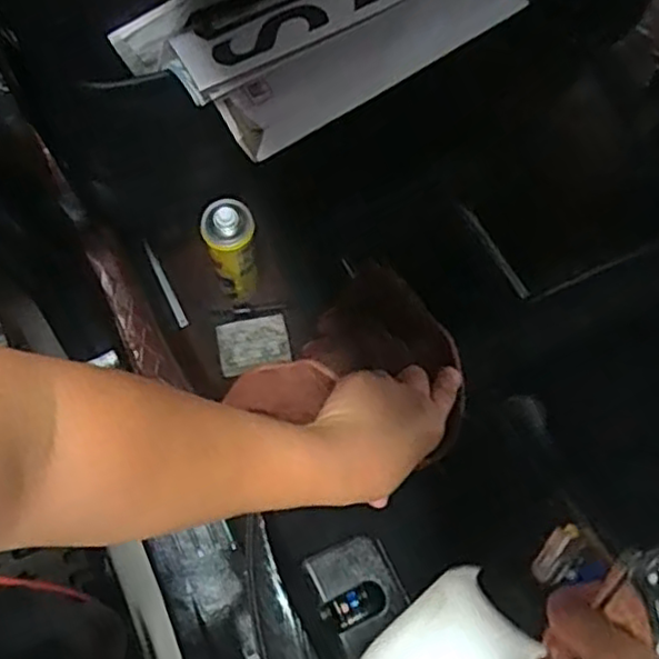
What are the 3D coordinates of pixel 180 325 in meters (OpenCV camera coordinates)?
(-0.223, -0.007, 1.052)

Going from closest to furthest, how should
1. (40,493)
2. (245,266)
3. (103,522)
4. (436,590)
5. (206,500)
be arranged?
(40,493)
(103,522)
(206,500)
(436,590)
(245,266)

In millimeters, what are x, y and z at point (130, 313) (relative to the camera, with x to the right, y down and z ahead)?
(-279, -22, 980)

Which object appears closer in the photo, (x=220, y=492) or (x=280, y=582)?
(x=220, y=492)

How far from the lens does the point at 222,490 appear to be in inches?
15.06

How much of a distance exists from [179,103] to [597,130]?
2.177 ft

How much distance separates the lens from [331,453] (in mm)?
452

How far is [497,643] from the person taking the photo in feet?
1.39

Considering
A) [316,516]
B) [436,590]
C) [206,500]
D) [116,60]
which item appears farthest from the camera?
[316,516]

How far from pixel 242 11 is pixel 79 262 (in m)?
0.39

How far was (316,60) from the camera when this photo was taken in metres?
0.51

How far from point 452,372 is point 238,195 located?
1.339 feet

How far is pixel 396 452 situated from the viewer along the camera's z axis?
0.50 m

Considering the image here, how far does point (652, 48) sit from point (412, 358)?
946 millimetres

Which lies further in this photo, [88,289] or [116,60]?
[88,289]

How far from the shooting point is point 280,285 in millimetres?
1026

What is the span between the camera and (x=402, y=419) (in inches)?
20.26

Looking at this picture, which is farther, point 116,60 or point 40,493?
point 116,60

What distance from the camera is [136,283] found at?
3.331 ft

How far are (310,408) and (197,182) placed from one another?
0.38 metres

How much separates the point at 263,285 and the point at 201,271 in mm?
91

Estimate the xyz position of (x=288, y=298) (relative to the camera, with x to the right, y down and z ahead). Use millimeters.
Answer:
(-63, -46, 1044)

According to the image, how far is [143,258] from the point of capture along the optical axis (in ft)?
3.27
